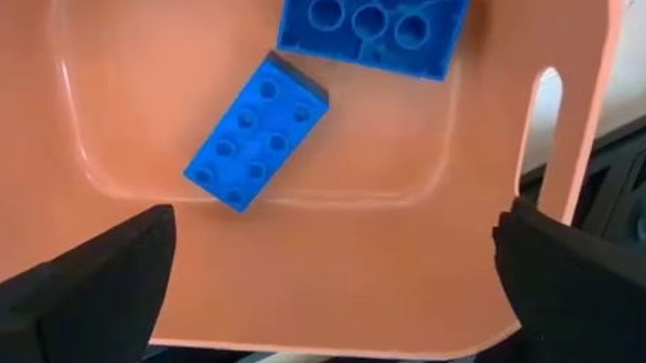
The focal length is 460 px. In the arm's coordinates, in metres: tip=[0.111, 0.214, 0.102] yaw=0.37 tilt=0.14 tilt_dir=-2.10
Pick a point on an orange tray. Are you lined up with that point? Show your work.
Orange tray: pixel (256, 291)
Where the gripper would land: (337, 91)
Error right in the picture ≈ -0.027 m
Error up in the picture ≈ -0.066 m
Picture right, in the arm's axes = (cos(yaw), sin(yaw)) = (cos(0.37), sin(0.37)) = (0.932, 0.362)
Picture up, in the arm's axes = (-sin(yaw), cos(yaw)) = (-0.362, 0.932)
Move = error right · picture right + error up · picture up = -0.027 · (0.932, 0.362) + (-0.066) · (-0.362, 0.932) = (-0.001, -0.071) m
Target = tip + move = (0.111, 0.214) + (-0.001, -0.071) = (0.110, 0.143) m
Distance to move = √((-0.001)² + (-0.071)²) = 0.071 m
Lined up (within 0.02 m)? 0.071 ≥ 0.02, so no
